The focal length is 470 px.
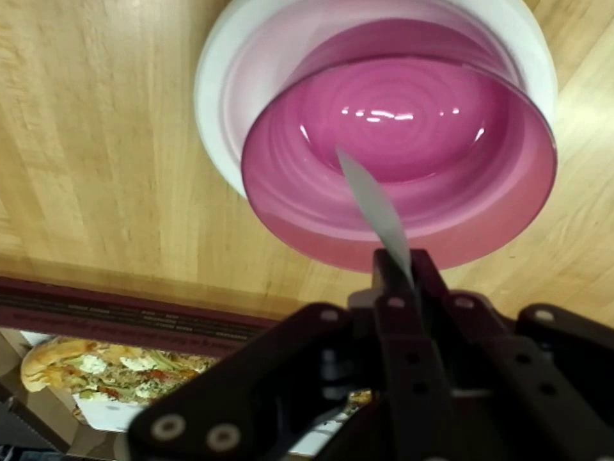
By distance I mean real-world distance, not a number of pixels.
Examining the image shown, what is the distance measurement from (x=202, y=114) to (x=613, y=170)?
0.690 feet

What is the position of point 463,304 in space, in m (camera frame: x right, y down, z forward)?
(0.042, 0.020, 0.124)

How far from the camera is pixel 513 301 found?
0.35 meters

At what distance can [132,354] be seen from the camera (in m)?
0.46

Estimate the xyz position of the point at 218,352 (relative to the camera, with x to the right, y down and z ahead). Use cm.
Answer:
(-7.1, 9.8, 37.7)

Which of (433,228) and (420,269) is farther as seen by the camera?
(433,228)

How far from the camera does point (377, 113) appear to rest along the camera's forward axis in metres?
0.22

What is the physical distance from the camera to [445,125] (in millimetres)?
219

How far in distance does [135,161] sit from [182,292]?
0.470 feet

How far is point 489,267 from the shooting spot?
0.32 metres

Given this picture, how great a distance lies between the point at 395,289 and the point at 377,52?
0.08 metres

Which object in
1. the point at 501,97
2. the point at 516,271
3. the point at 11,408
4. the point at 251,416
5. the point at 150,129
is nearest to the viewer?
the point at 251,416

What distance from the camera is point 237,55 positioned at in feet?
0.61

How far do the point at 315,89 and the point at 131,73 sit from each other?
0.300ft

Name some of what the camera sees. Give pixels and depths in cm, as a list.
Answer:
- round white plate (216, 96): 20.2 cm
- topped pizza (133, 372): 48.7 cm
- maroon-edged cardboard box (100, 314): 38.3 cm
- light wooden table (70, 159): 28.0 cm

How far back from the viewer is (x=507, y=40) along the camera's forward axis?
170 mm

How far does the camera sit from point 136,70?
0.741 ft

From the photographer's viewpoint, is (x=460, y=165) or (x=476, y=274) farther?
(x=476, y=274)
